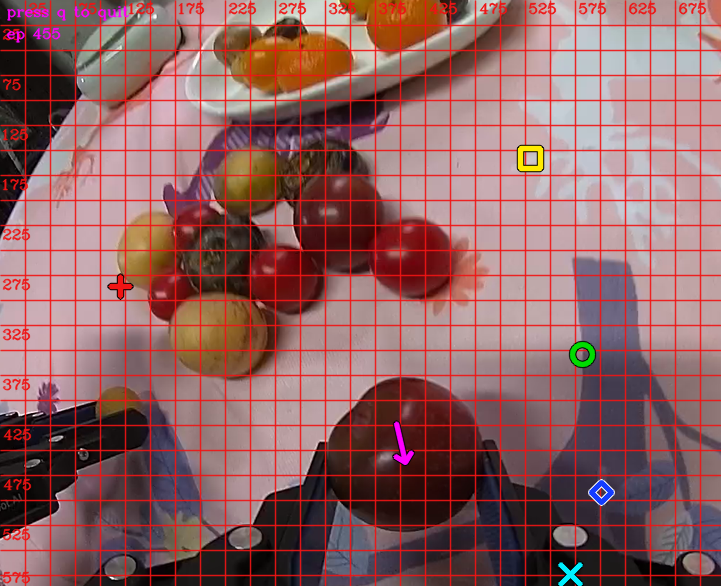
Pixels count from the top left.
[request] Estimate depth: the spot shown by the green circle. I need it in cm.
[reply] Roughly 13.9 centimetres.
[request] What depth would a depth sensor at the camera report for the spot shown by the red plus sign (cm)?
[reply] Roughly 26.6 centimetres.
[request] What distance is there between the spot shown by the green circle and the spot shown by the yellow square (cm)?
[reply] Roughly 9.4 centimetres.
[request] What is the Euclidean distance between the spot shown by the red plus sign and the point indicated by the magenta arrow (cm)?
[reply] Roughly 25.1 centimetres.
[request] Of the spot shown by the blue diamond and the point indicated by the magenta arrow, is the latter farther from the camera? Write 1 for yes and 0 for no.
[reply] 0
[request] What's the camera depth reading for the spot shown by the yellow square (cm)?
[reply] Roughly 18.2 centimetres.
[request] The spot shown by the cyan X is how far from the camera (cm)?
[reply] Roughly 6.0 centimetres.
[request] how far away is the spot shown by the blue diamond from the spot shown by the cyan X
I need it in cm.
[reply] Roughly 7.2 centimetres.
